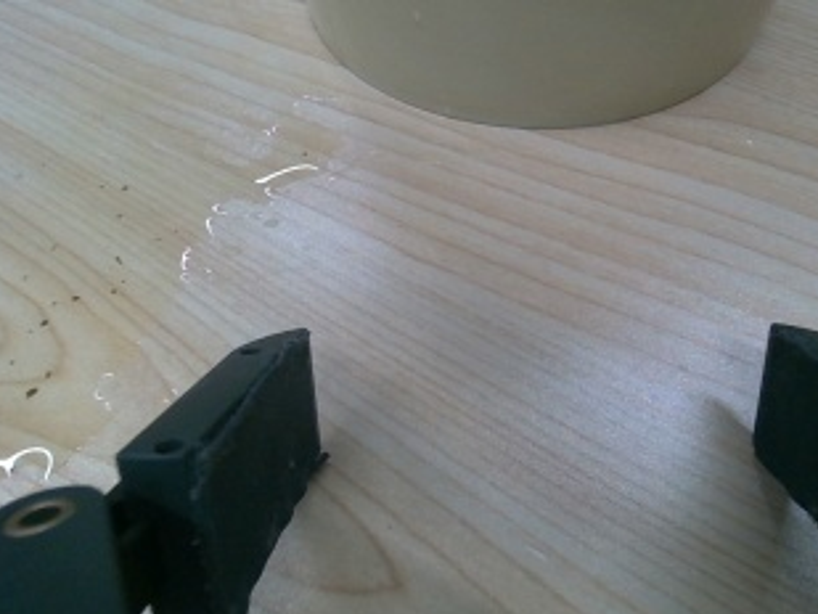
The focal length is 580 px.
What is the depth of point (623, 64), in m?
0.128
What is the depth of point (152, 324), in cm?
11.4
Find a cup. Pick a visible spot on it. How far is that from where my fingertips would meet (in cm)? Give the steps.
Where the fingertips would meet: at (534, 350), depth: about 11.2 cm
Cup: at (506, 62), depth: about 12.5 cm
Ahead = object depth - fingertip depth = 12.5 - 11.2 = 1.3 cm
Right of the fingertips: about -0.5 cm
Down from the fingertips: about -6.2 cm
Total distance = sqrt(ahead^2 + right^2 + down^2) = sqrt(1.3^2 + (-0.5)^2 + (-6.2)^2) = 6.4 cm
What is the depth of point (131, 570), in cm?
5.2
